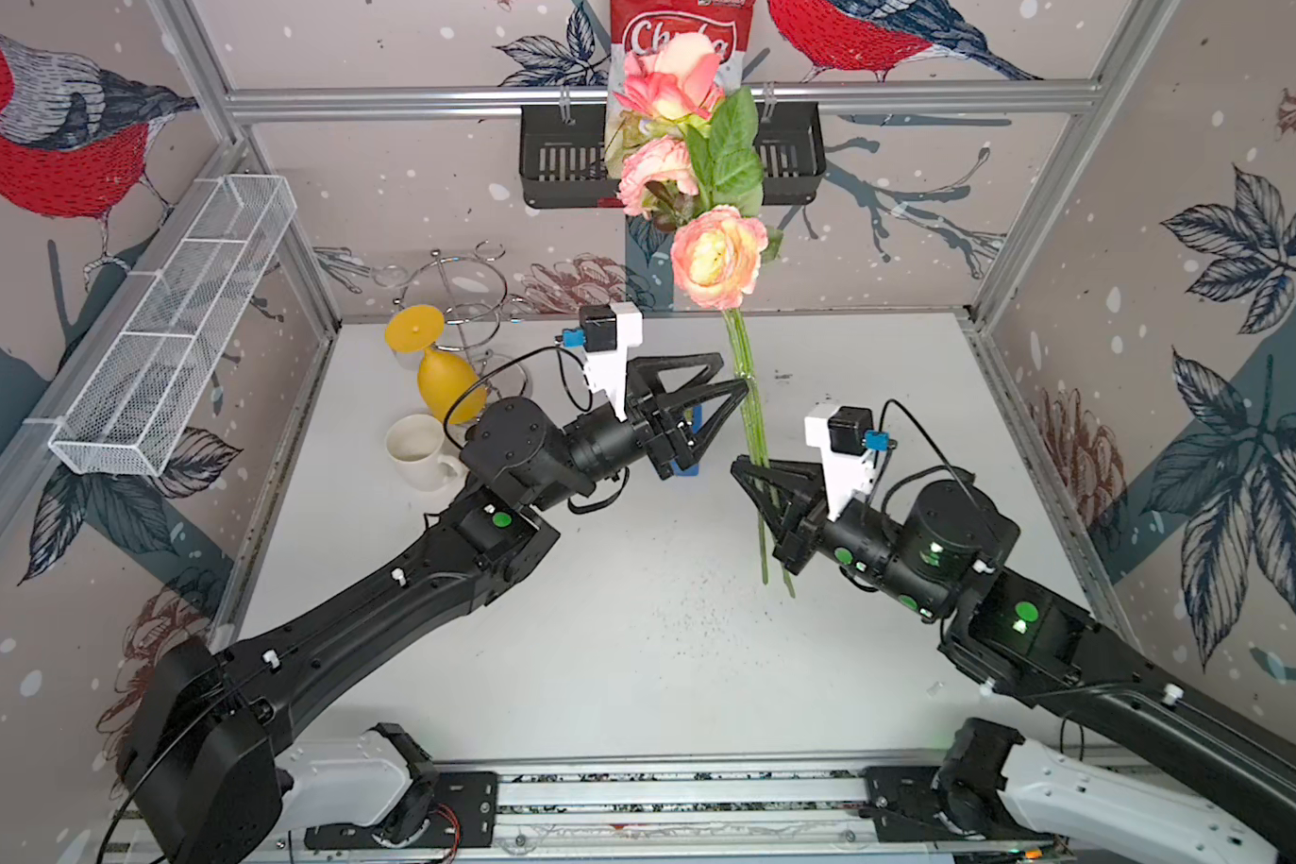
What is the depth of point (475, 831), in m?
0.73
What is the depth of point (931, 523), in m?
0.49
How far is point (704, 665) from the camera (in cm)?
85.1
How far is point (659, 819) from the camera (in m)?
0.74
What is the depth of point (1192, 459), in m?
0.81
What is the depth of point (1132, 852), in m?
0.55
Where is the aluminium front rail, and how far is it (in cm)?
(782, 806), 75.9 cm
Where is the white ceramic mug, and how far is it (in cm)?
(413, 444), 98.4 cm
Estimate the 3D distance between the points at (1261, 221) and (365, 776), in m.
1.02
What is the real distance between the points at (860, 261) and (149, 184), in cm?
105.7
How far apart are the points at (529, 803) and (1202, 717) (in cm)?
62.6
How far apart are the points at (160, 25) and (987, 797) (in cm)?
124.5
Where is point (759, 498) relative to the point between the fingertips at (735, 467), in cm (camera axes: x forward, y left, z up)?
-1.5, -1.9, -2.6
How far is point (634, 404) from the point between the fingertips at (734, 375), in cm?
9.6
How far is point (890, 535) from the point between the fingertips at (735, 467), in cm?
14.6
